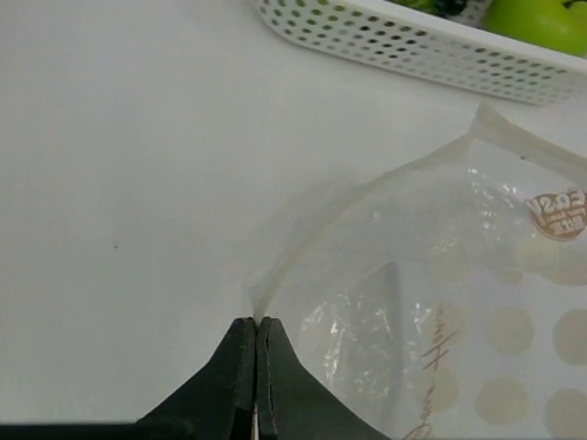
**Question:** Estimate depth: point (x=78, y=144).
**Answer:** around 32.7 cm

**Question:** Tell me the distance between the camera and point (x=353, y=179).
**Answer:** around 39.4 cm

**Question:** How far is point (x=78, y=367) from where the picture was taken?
**Answer:** around 29.2 cm

**Question:** Give the depth of point (x=508, y=111) relative to the camera.
**Answer:** around 46.7 cm

**Question:** Report the depth value at point (x=237, y=169).
**Answer:** around 36.3 cm

**Question:** From where this photo was taken, how far away is point (x=482, y=35)?
**Answer:** around 35.5 cm

**Question:** Could you estimate how far point (x=258, y=3) is from the camera?
**Answer:** around 38.1 cm

